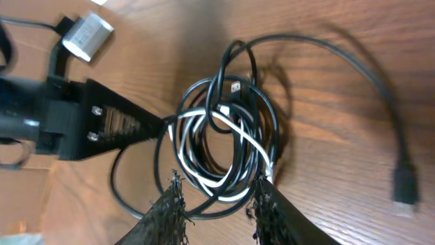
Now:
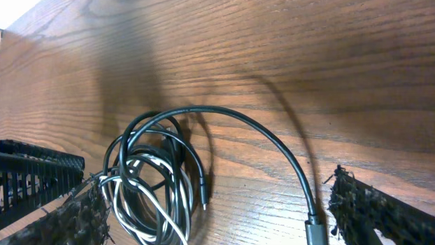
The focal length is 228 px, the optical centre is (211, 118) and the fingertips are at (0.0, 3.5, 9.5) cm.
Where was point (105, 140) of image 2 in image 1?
[174, 97]
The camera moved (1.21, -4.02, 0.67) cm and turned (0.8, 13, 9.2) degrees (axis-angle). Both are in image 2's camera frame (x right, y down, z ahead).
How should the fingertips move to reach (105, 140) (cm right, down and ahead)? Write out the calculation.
Match in image 1: (174, 97)
Lens distortion: small
With the camera's turn undone = (174, 97) rotated by (-0.8, -13, -9.2) degrees = (115, 110)
Shift in y = 110 - 140 = -30 px
Pixels from centre = 110 - 118 = -8 px
Depth = (focal length * move down - pixels from centre * move ahead) / shift = (228 * (-4.02) - (-8) * 0.67) / (-30) = (-916.56 - (-5.36)) / (-30) = -911.2 / (-30) = 30.4 cm
Right of the camera = (x - centre x) * depth / focal length = (105 - 211) * 30.4 / 228 = -14.1 cm
Down from the camera = (y - centre y) * depth / focal length = (140 - 118) * 30.4 / 228 = 2.9 cm
Offset = (right, down, depth) - fingertips = (-14.1, 2.9, 30.4) - (0.0, 3.5, 9.5) = (-14.1, -0.6, 20.9) cm
Between the fingers? no
